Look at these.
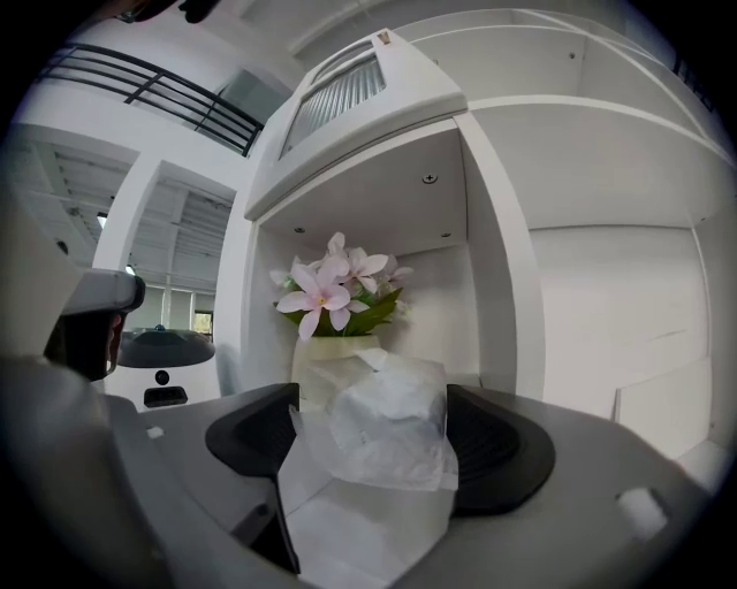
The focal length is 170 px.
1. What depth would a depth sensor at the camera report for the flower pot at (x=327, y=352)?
179mm.
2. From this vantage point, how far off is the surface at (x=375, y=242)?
280mm.
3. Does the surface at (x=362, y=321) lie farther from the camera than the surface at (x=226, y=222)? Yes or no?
No.
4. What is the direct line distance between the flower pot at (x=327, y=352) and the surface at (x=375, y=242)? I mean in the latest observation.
189mm.
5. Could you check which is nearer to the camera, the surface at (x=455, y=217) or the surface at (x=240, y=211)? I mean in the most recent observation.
The surface at (x=455, y=217).
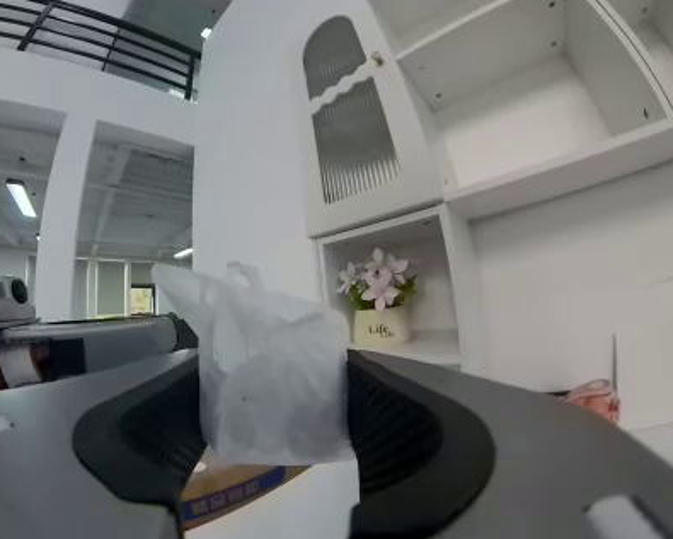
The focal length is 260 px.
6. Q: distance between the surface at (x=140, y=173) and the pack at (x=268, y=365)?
2900mm.
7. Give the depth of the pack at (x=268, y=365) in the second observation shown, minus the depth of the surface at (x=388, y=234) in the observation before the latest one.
-168mm.
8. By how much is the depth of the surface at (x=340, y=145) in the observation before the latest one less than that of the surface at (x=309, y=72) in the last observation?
432mm.
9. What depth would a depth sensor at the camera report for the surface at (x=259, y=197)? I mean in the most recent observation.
1091mm.
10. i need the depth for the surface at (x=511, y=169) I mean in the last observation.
532mm.
